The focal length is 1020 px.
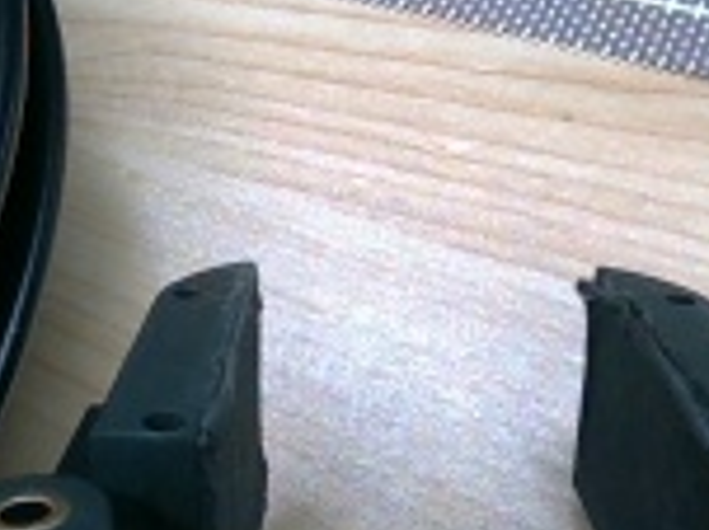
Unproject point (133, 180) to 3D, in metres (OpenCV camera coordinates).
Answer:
(-0.031, -0.012, 0.144)

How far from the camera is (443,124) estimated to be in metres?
0.144

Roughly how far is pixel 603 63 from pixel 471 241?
0.117 ft

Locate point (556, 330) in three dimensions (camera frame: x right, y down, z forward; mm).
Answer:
(24, 8, 123)

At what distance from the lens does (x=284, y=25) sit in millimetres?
158

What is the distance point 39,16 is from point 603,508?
0.270 ft

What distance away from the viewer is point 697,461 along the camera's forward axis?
0.074 metres

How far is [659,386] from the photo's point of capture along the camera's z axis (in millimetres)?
81

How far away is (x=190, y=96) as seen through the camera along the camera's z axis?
0.152 m

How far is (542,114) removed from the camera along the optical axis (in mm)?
142

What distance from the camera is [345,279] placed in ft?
0.430

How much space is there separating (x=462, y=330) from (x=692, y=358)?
4.7 cm

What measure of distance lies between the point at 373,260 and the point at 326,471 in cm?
3.0

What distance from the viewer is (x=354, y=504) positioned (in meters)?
0.114

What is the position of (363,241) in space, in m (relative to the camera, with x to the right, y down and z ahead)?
(0.001, -0.003, 0.134)

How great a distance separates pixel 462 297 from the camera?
127 mm

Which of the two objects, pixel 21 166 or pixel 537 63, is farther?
pixel 537 63

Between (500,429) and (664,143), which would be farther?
(664,143)

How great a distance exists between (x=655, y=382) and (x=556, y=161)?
0.198ft

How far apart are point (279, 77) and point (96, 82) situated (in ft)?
0.093
